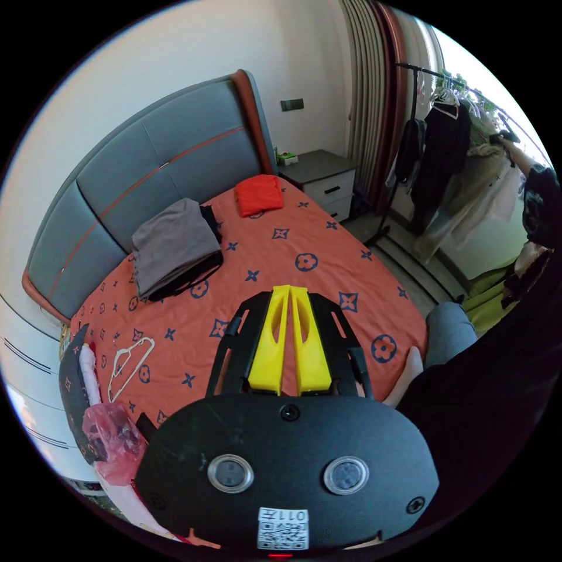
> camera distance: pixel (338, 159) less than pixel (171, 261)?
No.
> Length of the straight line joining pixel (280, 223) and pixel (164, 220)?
0.551m.
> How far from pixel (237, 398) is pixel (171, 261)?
0.674m.
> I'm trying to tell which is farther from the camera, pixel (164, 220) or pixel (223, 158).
Pixel (223, 158).
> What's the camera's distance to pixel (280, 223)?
0.719m.
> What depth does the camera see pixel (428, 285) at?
1.166m.
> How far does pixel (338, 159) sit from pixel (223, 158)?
0.929m.
